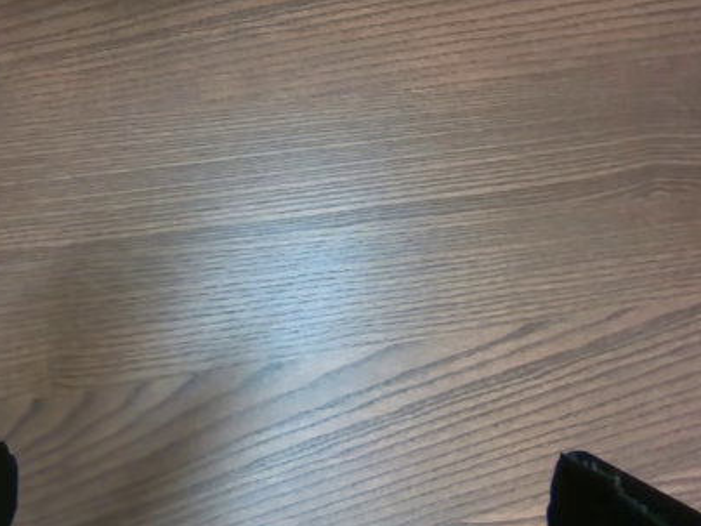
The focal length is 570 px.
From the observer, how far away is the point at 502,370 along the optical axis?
0.396 metres

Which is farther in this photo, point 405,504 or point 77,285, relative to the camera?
point 405,504

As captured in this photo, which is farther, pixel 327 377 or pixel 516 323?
pixel 516 323

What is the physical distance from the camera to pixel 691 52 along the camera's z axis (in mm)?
473

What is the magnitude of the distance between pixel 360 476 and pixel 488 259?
6.71 inches

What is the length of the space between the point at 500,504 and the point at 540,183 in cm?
22.4

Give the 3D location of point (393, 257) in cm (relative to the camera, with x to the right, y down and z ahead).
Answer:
(2.7, -0.3, 38.6)

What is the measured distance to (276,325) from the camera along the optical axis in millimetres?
360

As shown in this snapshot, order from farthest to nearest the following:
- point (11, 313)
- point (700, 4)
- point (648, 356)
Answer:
point (700, 4), point (648, 356), point (11, 313)

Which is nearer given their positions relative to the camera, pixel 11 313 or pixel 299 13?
pixel 11 313

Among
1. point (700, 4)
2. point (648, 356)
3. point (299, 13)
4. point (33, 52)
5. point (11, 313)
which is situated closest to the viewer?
point (11, 313)

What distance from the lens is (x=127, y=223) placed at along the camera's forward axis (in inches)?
13.51

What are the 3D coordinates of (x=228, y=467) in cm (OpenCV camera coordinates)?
(-7.6, 12.7, 34.0)

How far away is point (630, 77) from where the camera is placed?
0.455 metres

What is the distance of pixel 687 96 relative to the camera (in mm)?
466

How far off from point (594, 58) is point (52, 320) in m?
0.428

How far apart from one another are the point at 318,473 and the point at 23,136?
11.11 inches

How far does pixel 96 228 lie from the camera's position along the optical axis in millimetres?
338

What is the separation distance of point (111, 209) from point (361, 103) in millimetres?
183

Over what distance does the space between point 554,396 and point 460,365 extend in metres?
0.072

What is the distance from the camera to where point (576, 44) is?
0.447 meters

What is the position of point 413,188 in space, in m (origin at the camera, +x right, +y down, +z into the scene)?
(0.042, -0.051, 0.397)

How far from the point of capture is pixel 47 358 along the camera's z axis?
321 mm
